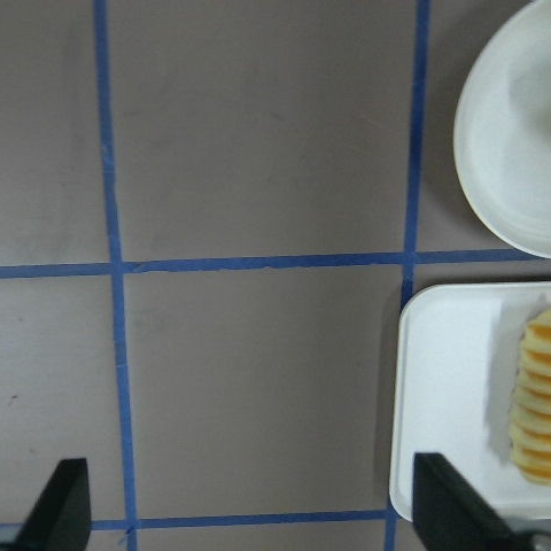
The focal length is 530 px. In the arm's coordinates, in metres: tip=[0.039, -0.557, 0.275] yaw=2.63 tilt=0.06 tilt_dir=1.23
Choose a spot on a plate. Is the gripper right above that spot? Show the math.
Plate: at (512, 142)
Where the gripper would land: (219, 288)
Error right in the image ≈ 0.228 m
Error up in the image ≈ 0.112 m
Image right, in the arm's axes = (cos(yaw), sin(yaw)) = (cos(2.63), sin(2.63)) = (-0.872, 0.490)
Image up, in the arm's axes = (-sin(yaw), cos(yaw)) = (-0.490, -0.872)
Move = error right × image right + error up × image up = 0.228 × (-0.872, 0.490) + 0.112 × (-0.490, -0.872) = (-0.254, 0.014) m
New position = tip + move = (0.039, -0.557) + (-0.254, 0.014) = (-0.215, -0.543) m
Distance to move = √((-0.254)² + 0.014²) = 0.254 m
Lined up (within 0.02 m)? 0.254 ≥ 0.02, so no
